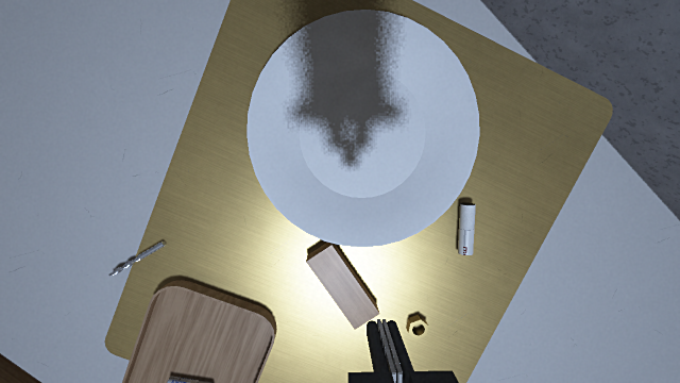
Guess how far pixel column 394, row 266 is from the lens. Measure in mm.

It's about 320 mm away.

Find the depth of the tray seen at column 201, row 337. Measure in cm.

Roughly 32.1 cm.

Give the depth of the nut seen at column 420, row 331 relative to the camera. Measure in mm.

Roughly 326 mm from the viewpoint.

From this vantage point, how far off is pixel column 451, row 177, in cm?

It's about 29.3 cm away.

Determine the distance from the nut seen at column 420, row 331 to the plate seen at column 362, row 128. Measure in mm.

They're about 216 mm apart.

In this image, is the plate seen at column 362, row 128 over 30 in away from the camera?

no

